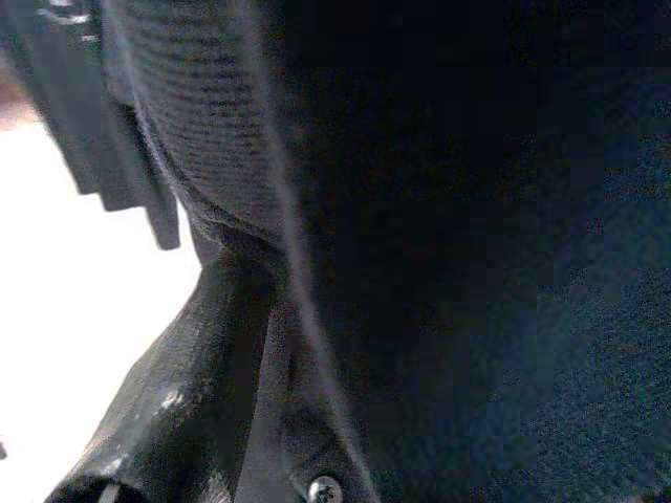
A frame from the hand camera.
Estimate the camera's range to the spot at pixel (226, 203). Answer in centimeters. 7.3 centimeters.
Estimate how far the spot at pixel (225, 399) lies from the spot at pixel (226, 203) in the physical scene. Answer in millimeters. 33 millimeters.
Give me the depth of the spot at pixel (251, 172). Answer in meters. 0.066 meters.
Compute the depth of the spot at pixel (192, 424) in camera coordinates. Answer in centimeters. 5.7 centimeters.
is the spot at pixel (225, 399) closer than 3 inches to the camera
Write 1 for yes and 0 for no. 1
